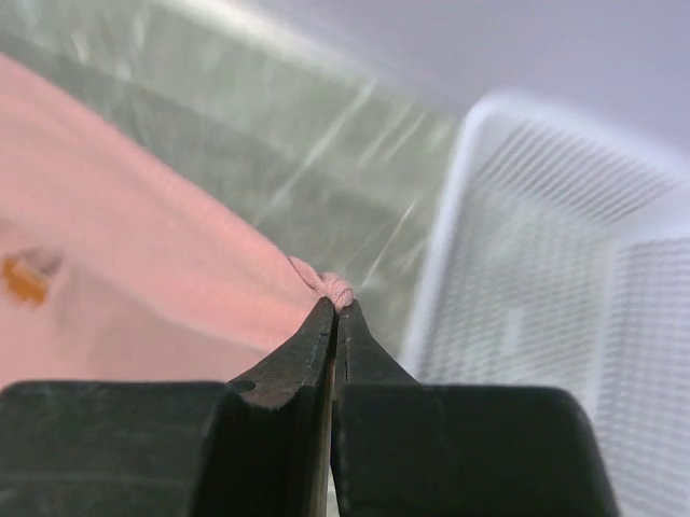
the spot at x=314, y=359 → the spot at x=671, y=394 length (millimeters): 409
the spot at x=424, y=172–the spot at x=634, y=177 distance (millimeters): 194
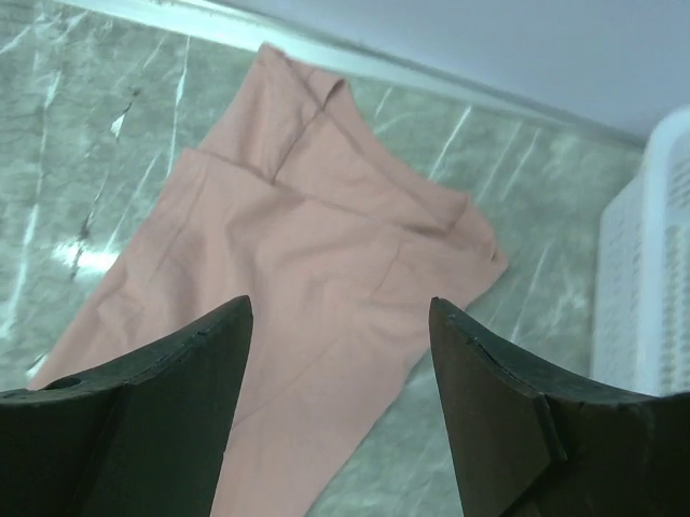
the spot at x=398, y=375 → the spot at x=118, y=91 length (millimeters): 317
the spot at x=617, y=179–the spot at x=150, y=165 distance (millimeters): 387
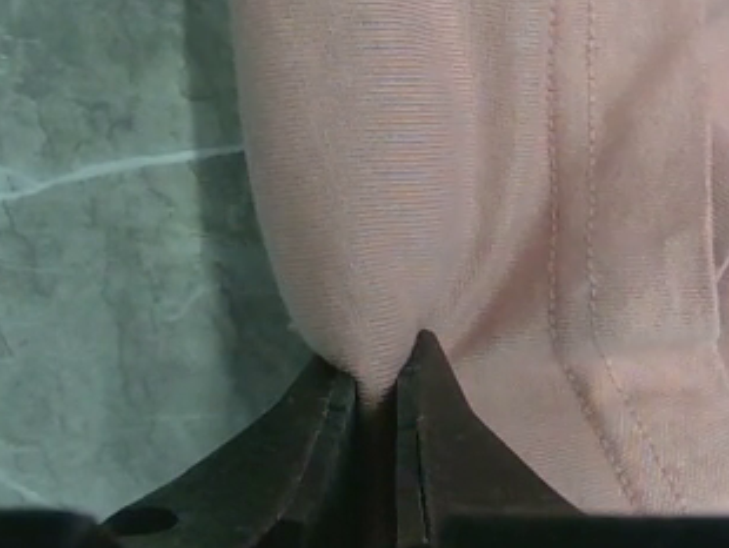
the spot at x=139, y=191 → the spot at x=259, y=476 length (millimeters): 77
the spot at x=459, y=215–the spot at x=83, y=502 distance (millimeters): 85
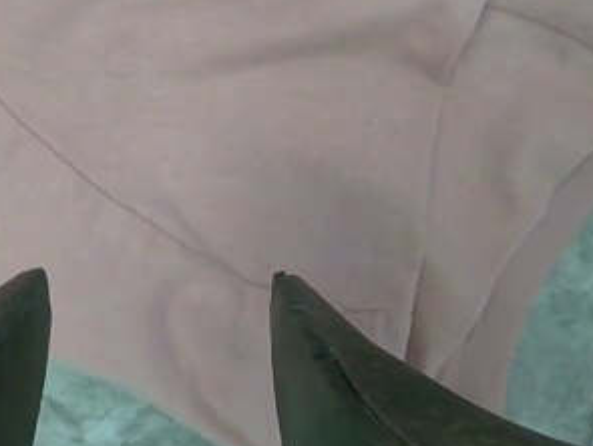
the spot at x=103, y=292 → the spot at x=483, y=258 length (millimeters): 141
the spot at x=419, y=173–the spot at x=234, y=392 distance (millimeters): 104
